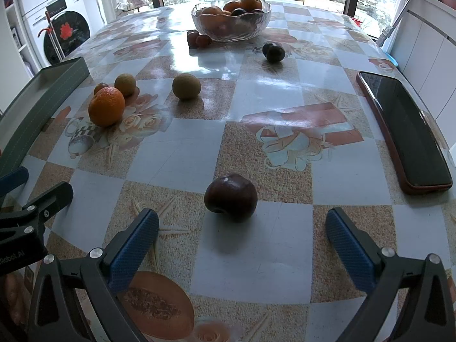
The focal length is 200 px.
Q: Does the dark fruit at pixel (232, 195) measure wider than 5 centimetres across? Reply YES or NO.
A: NO
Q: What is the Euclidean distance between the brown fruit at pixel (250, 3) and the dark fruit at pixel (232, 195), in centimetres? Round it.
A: ~30 centimetres
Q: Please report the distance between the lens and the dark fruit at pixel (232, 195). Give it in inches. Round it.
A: ~4 inches
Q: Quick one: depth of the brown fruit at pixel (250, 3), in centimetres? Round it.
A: ~25 centimetres
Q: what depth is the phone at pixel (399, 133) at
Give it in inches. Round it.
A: ~5 inches
